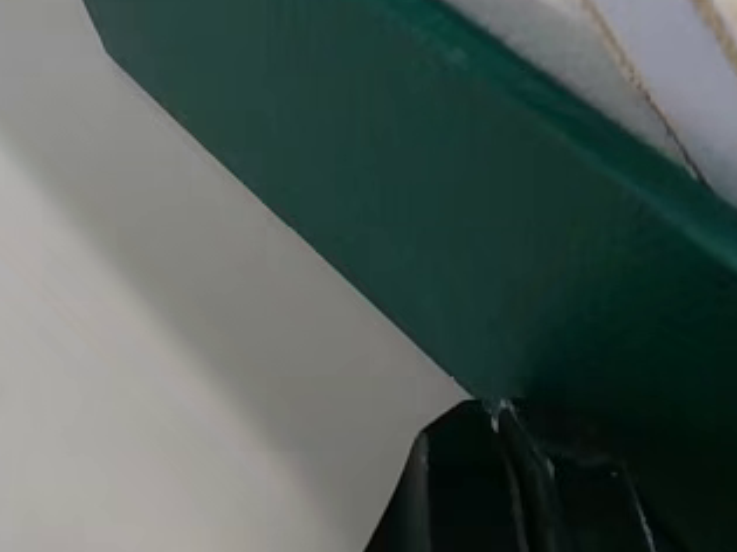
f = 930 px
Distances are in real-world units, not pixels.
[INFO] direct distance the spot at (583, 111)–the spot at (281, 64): 4 cm.
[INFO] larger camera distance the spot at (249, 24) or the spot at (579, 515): The spot at (249, 24).
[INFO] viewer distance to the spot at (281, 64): 10 cm.
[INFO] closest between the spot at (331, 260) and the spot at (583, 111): The spot at (583, 111).
